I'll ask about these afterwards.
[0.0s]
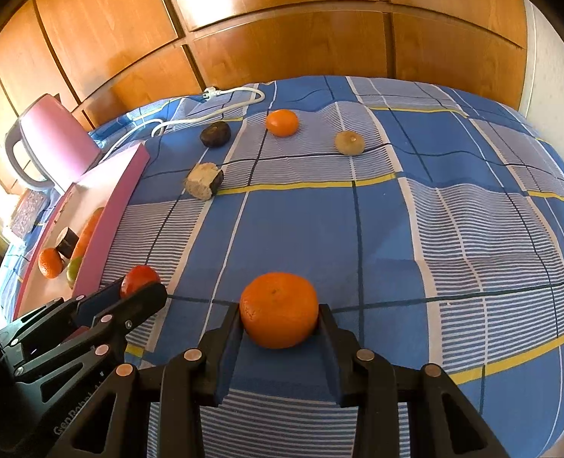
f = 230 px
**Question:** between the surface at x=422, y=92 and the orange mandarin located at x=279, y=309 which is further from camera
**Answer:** the surface at x=422, y=92

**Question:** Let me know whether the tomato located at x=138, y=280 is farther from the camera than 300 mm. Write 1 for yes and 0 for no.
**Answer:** 0

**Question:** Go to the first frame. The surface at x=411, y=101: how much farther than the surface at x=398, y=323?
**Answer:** 162 mm

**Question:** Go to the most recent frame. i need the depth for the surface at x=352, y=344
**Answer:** 80 mm

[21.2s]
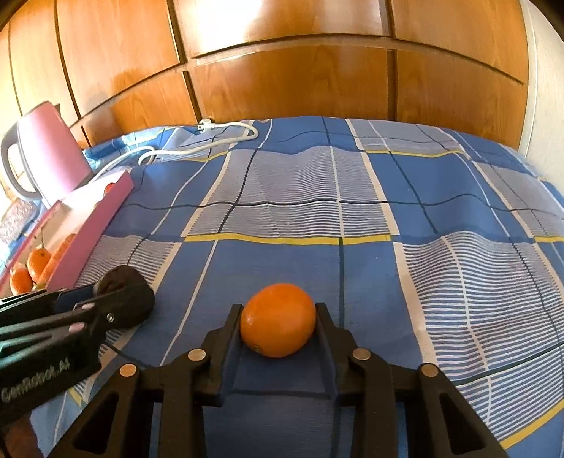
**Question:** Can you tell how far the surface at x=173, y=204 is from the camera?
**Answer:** 232 mm

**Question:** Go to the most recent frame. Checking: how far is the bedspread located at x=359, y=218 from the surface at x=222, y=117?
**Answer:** 379 mm

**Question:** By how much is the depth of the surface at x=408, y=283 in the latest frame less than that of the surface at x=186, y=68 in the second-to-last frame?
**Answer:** 252 mm

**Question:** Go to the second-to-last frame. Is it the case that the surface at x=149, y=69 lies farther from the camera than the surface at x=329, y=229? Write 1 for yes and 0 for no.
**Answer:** 1

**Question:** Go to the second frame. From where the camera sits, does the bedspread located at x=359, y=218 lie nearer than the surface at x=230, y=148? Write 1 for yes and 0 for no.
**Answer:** 1

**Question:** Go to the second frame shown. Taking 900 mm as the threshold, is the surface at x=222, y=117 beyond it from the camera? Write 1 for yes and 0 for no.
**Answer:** 0

